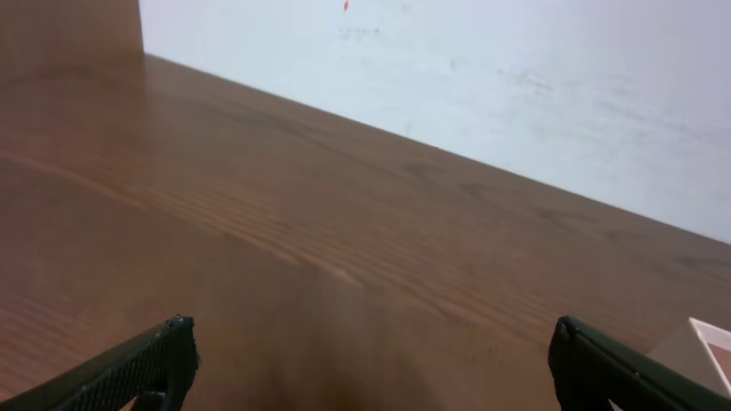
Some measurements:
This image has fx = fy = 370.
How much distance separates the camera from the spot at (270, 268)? 32.4 cm
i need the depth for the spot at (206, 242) 33.2 cm
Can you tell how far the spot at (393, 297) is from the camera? 33.1 cm
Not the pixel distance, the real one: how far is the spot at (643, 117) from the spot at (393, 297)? 46.1 cm
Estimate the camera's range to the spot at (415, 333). 30.4 cm
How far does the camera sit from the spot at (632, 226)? 55.1 cm
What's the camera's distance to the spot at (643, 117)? 51.8 cm
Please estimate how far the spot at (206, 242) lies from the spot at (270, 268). 6.4 cm
